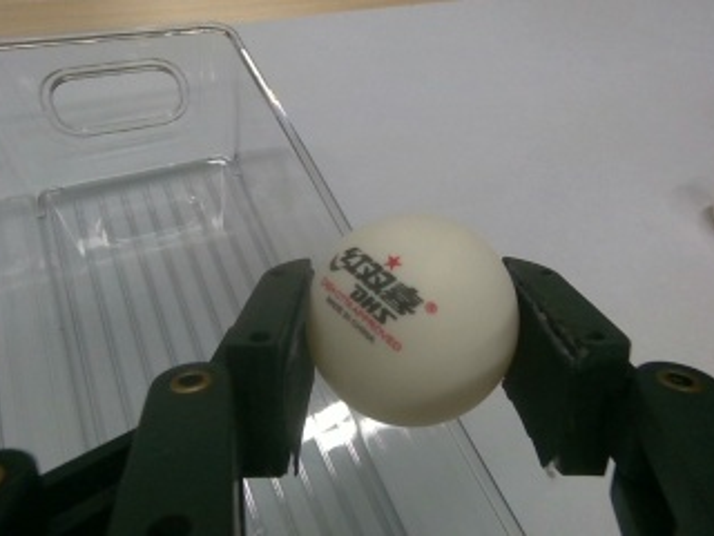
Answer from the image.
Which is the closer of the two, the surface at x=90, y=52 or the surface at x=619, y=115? surface at x=90, y=52
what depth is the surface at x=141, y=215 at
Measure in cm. 22.9
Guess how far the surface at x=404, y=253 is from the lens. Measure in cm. 7.2
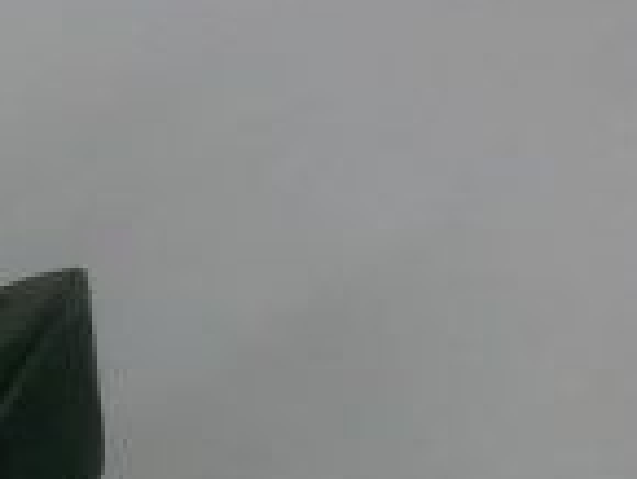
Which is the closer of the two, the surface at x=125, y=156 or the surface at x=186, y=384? surface at x=186, y=384
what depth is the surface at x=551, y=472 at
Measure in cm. 19.9
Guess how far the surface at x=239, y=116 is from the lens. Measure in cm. 24.5
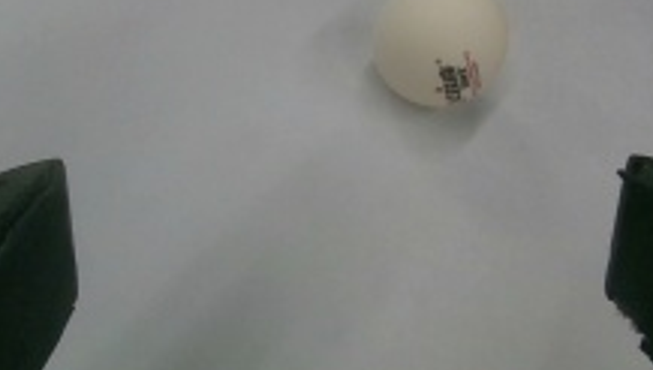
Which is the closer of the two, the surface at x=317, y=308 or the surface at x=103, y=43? surface at x=317, y=308
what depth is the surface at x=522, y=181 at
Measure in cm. 20.4
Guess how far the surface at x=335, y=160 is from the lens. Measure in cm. 19.2
